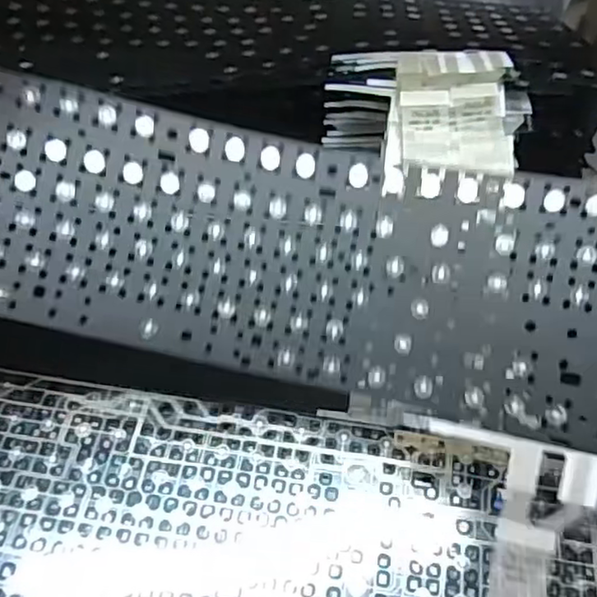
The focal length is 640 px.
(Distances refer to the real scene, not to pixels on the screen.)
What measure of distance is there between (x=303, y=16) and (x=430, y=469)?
325 mm

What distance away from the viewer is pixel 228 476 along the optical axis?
1.105 ft

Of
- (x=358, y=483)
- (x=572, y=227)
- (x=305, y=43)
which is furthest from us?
(x=305, y=43)

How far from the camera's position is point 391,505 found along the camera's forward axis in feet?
1.079

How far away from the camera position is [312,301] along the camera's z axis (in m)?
0.333

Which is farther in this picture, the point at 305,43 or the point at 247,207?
the point at 305,43

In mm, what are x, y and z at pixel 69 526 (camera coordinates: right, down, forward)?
(-114, 115, 321)

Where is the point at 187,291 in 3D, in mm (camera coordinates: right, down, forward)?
(-56, -2, 335)

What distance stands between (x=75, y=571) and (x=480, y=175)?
276 millimetres

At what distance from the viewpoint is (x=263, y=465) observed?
0.341m

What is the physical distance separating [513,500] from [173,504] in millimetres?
170

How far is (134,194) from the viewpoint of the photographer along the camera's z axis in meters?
0.340

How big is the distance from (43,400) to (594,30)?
0.620 m

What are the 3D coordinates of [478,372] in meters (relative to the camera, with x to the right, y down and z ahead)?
(0.088, 0.037, 0.306)

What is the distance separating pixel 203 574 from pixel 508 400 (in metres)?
0.169

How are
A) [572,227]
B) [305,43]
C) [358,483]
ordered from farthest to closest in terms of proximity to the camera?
1. [305,43]
2. [358,483]
3. [572,227]

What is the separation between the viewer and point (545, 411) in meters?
0.293

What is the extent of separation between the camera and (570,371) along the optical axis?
29.2 cm

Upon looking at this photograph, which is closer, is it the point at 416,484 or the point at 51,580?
the point at 51,580

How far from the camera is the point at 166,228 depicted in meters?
0.339

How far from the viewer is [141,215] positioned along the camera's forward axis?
1.108ft

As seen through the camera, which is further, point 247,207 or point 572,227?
point 247,207

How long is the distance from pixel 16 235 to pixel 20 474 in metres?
0.122
